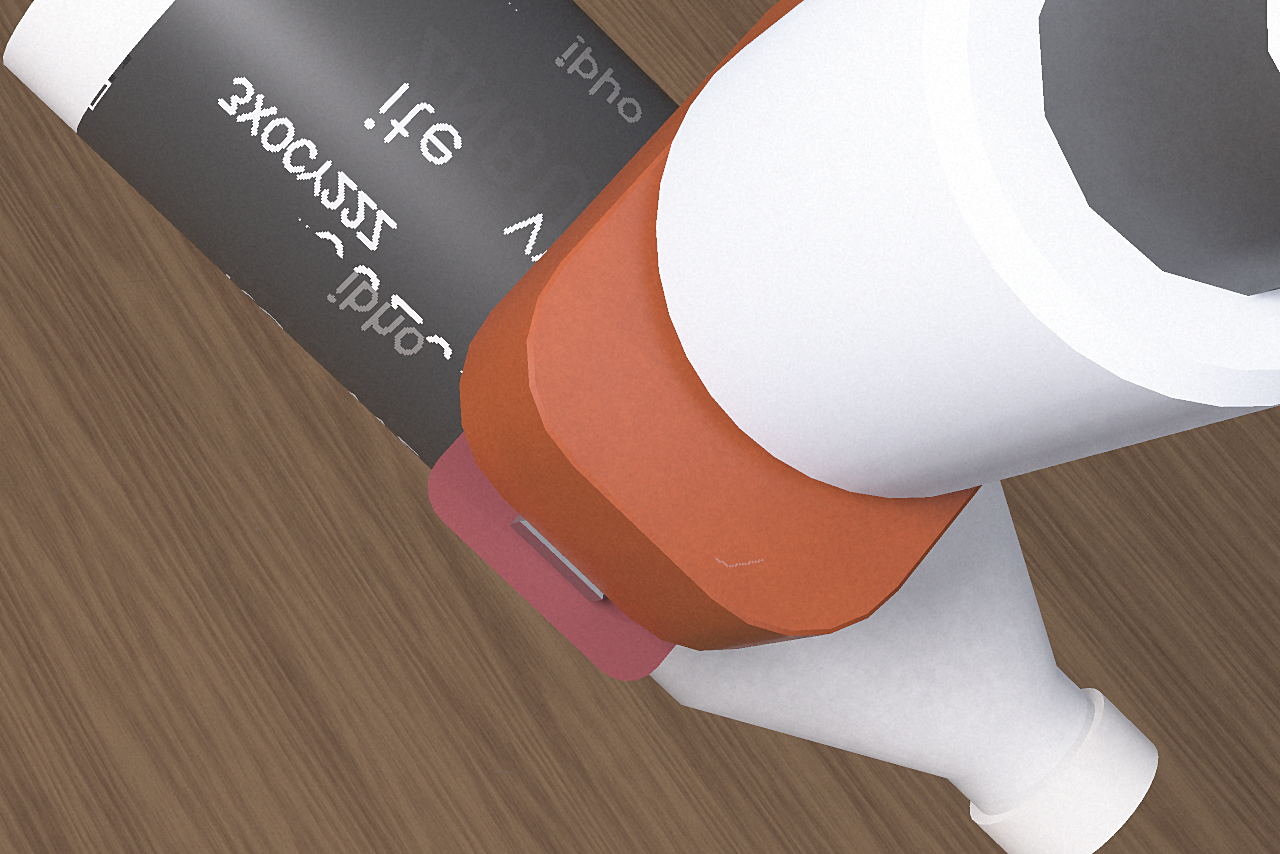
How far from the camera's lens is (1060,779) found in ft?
1.253

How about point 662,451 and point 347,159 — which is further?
point 347,159

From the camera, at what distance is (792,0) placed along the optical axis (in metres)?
0.313

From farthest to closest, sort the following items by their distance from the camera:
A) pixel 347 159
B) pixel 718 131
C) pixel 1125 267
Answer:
pixel 347 159, pixel 718 131, pixel 1125 267

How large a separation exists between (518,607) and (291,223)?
100.1 cm

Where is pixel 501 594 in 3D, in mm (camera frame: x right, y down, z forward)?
(-78, 94, 1345)

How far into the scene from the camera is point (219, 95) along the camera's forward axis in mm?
342

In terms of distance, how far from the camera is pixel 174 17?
339 millimetres

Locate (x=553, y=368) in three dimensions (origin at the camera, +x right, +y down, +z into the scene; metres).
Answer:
(-0.010, -0.007, 0.284)

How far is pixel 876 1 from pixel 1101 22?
3.0cm

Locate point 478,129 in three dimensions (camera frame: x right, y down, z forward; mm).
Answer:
(-23, -43, 344)

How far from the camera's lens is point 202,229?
359 millimetres

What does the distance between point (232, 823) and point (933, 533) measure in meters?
1.029

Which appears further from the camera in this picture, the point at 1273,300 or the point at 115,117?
the point at 115,117

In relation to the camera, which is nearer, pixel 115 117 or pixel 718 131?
pixel 718 131

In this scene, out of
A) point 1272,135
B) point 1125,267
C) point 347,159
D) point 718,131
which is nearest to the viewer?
point 1272,135

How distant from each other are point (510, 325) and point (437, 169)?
0.056m

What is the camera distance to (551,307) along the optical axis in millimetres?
285

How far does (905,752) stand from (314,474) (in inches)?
40.75

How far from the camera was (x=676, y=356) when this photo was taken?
289mm

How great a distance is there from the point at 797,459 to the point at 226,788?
104.6cm

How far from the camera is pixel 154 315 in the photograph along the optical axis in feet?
4.768

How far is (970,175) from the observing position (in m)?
0.218
